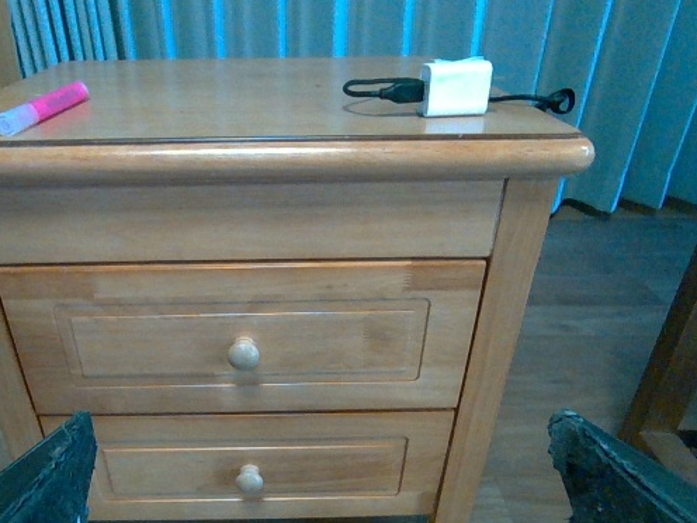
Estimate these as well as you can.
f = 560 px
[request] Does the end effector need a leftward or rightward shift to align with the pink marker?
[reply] left
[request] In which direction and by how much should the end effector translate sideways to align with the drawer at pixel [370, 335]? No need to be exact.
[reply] right: 72 millimetres
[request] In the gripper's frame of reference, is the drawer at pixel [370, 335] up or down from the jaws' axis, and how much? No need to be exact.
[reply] down: 179 millimetres
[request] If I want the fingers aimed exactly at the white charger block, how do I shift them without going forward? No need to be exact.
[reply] right: 128 millimetres / up: 2 millimetres
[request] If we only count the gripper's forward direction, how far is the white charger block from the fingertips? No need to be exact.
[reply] approximately 355 millimetres
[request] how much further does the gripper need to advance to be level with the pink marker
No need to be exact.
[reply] approximately 396 millimetres
